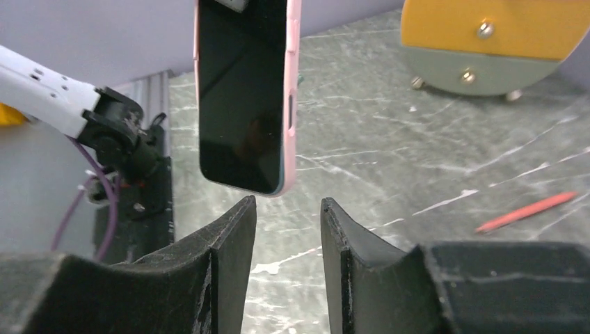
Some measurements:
direct distance the phone at (240, 98)–the spot at pixel (214, 303): 0.132 meters
sensor-to-spot at pixel (309, 140) distance: 0.520 meters
camera distance difference the phone at (240, 98) vs the spot at pixel (214, 303): 0.106 meters
the spot at pixel (483, 51) range from camera: 0.438 meters
